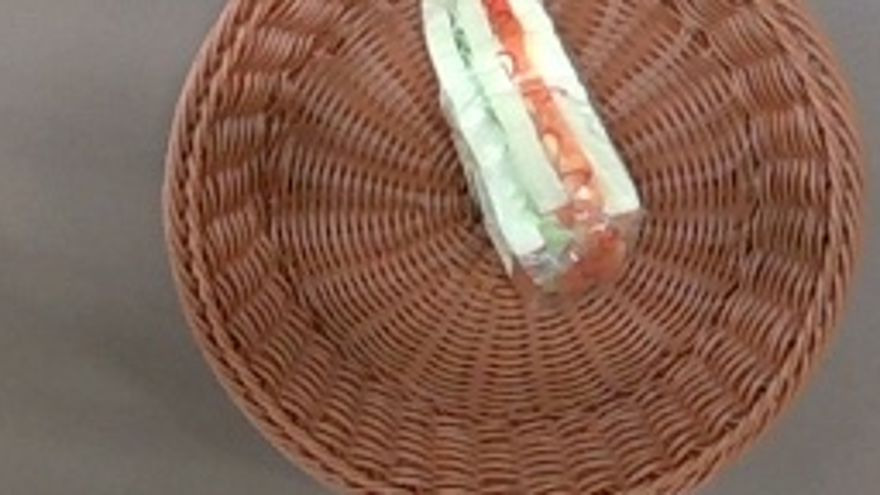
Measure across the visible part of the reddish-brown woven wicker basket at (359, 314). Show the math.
True span ≈ 28.8 cm
Opposite edges: (169, 157), (855, 233)
Apparent span = √((855 − 169)² + (233 − 157)²) = 690 px
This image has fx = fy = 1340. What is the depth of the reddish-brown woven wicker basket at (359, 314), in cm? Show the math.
Depth = focal length × true span / apparent span = 1340 × 28.8 / 690 = 55.9 cm
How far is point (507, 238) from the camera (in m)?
0.485
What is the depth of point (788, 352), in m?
0.571
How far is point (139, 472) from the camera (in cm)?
65.8
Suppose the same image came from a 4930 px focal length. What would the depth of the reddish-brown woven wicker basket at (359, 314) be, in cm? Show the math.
Depth = focal length × true span / apparent span = 4930 × 28.8 / 690 = 205.8 cm
